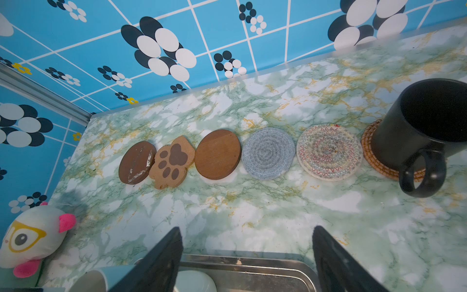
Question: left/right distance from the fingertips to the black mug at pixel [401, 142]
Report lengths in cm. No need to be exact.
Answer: 20 centimetres right

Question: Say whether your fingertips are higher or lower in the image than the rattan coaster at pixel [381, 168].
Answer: lower

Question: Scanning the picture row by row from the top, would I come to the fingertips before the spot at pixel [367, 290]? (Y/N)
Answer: Y

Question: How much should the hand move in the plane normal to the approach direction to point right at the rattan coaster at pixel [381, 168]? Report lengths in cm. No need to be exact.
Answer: 22 centimetres right, then 6 centimetres down

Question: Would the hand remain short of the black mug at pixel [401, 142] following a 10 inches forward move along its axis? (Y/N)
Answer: N

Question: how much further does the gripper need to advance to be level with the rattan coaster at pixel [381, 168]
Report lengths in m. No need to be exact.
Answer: 0.15 metres

